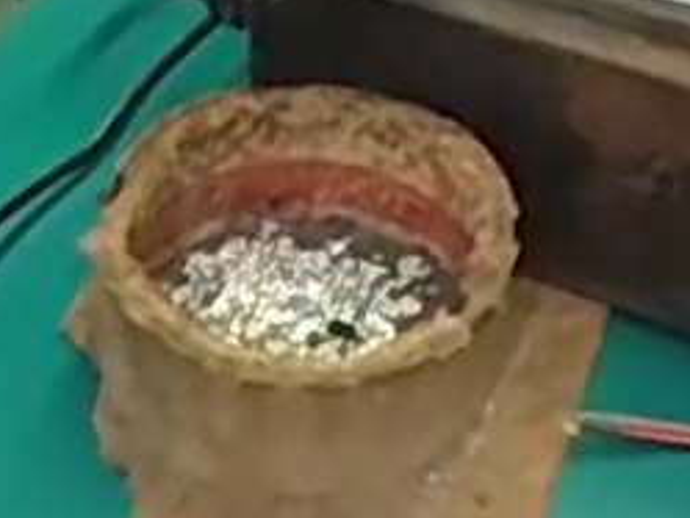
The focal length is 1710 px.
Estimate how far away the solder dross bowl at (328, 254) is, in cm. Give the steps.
Endpoints: (82, 246), (520, 246)
Actual size ≈ 9.0 cm
Size in the image = 520 - 82 = 438 px
Depth = focal length * actual size / size in the image = 1710 * 9.0 / 438 = 35.1 cm
